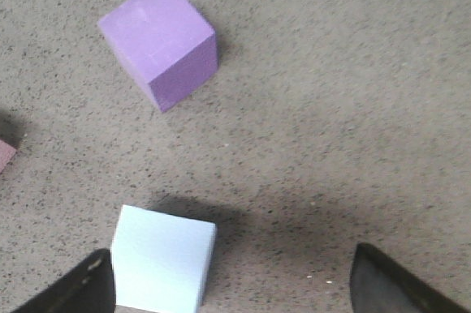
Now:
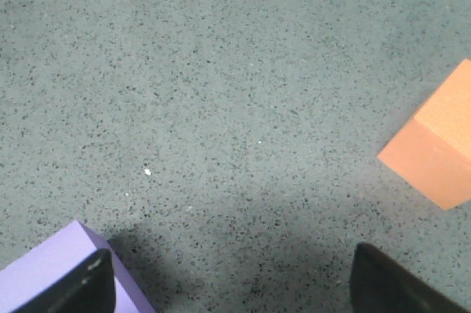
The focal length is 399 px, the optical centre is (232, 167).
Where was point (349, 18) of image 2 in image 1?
out of view
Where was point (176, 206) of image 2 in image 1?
out of view
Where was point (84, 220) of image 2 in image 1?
out of view
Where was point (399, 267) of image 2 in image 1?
on the gripper
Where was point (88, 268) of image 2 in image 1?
on the gripper
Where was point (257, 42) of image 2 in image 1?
out of view
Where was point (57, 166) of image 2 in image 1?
out of view
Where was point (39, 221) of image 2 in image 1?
out of view
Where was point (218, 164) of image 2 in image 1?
out of view
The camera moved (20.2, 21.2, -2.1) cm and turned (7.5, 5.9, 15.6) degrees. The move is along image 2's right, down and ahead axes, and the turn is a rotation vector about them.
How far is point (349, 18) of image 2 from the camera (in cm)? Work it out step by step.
Same point in image 1: out of view, so can't triangulate
Depth by eye ≈ 33.8 cm
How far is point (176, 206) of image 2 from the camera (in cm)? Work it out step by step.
Same point in image 1: out of view, so can't triangulate
Depth by eye ≈ 27.4 cm
